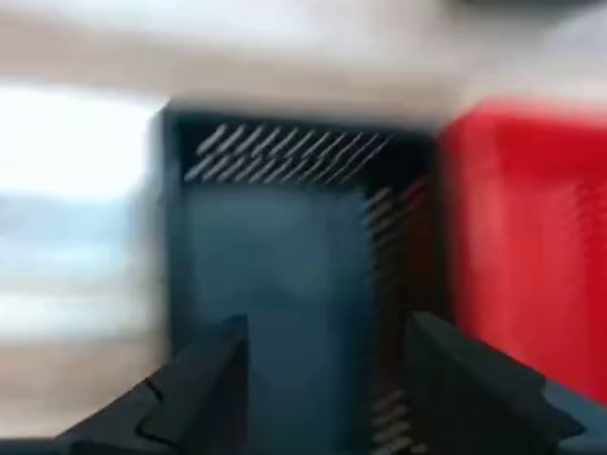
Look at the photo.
1. Can you tell how far the black basket at pixel x=291, y=258 is from the camera?
239 mm
2. Camera distance of the surface at x=175, y=149?
180 mm
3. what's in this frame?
A blurry wrist-cam view of a dark, slatted-sided basket between two black gripper fingers, with a bright red container to its right on a pale surface.
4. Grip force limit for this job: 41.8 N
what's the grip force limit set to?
41.8 N
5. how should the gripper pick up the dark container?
Pinch one side wall near the rim and lift slowly, keeping it level.
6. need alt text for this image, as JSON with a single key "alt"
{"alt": "Blurred gripper-camera view of a dark slatted basket beside a red container"}
